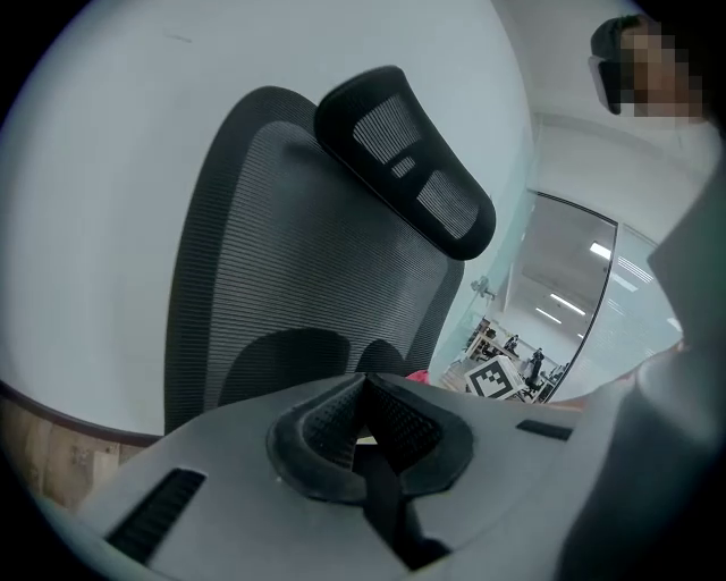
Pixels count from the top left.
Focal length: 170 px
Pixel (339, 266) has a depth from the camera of 22 cm.
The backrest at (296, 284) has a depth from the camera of 19 cm.
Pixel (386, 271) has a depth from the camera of 26 cm.
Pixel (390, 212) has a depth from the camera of 25 cm.
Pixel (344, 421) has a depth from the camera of 8 cm.
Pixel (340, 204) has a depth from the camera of 21 cm.
